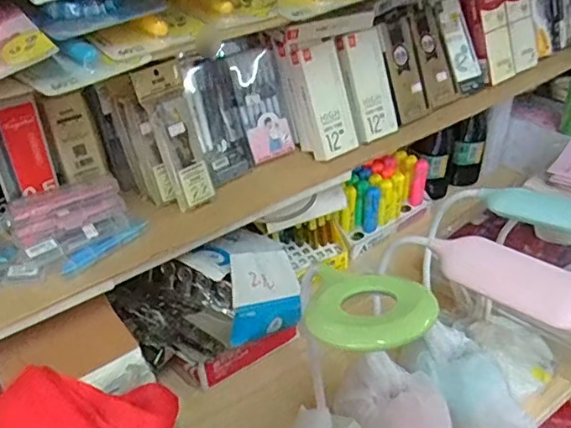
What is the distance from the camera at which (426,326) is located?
37.8 centimetres

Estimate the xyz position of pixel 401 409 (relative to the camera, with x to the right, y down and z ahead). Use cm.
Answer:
(12.4, 20.9, 62.7)

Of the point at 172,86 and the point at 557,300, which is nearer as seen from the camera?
the point at 557,300

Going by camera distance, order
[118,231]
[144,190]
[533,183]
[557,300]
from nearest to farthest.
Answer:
1. [557,300]
2. [118,231]
3. [144,190]
4. [533,183]

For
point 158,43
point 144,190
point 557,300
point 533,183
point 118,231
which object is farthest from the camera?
point 533,183

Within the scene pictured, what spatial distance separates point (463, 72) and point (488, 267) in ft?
1.89

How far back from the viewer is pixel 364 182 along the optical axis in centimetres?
98.1

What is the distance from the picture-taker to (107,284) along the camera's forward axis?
62.6cm

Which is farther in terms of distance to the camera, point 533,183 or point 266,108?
point 533,183

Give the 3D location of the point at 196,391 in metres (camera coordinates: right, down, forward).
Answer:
(-0.112, 0.224, 0.726)

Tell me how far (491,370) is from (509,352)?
95mm

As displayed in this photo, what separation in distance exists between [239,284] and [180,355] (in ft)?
0.41

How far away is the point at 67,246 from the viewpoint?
2.010ft

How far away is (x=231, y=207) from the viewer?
28.53 inches

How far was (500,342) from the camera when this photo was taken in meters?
0.75

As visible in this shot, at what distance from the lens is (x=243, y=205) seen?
734 millimetres

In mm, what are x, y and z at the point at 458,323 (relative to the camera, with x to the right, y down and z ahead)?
(229, 146, 782)

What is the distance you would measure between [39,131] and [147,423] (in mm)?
428

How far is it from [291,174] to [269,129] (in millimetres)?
67

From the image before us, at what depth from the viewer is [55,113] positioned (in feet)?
2.16

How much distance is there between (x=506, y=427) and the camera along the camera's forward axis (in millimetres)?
646

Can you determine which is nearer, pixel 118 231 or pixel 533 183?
pixel 118 231

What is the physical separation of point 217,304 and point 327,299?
376 millimetres
